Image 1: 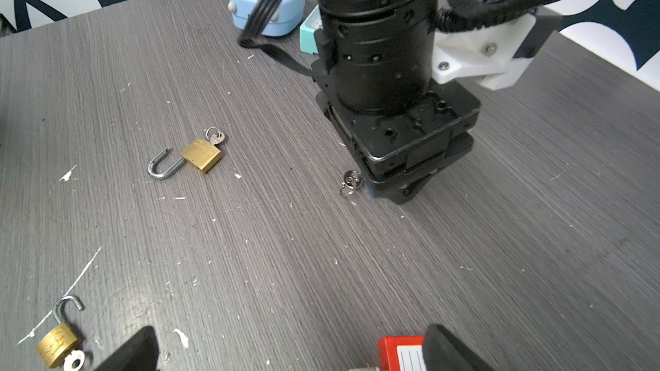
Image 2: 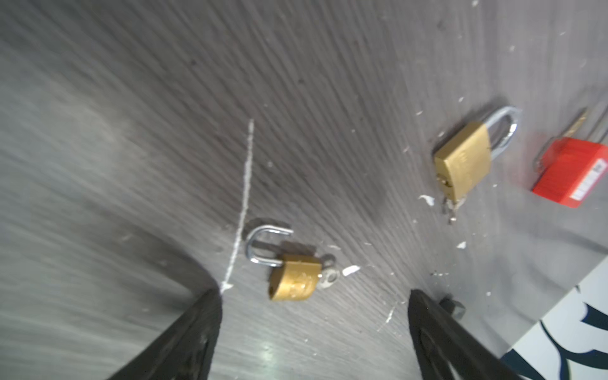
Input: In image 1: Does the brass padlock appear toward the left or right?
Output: Left.
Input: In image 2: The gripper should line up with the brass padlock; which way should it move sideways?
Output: Right.
